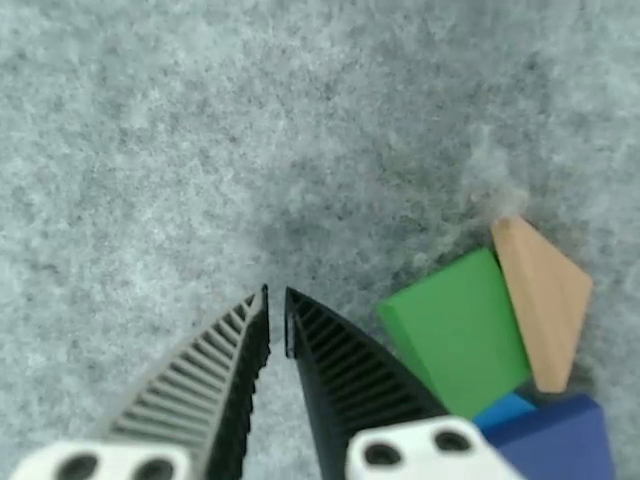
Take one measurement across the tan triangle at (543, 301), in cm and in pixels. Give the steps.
True span ≈ 2.1 cm
Edges: (514, 310), (591, 287)
Apparent span = √((591 − 514)² + (310 − 287)²) = 80 px
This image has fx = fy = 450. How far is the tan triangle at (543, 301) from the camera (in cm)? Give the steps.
Depth = focal length × true span ÷ apparent span = 450 × 2.1 ÷ 80 = 11.8 cm
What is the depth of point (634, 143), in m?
0.12
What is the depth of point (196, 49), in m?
0.12
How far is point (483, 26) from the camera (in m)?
0.12
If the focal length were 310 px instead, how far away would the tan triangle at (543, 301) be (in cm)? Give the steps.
Depth = focal length × true span ÷ apparent span = 310 × 2.1 ÷ 80 = 8.1 cm
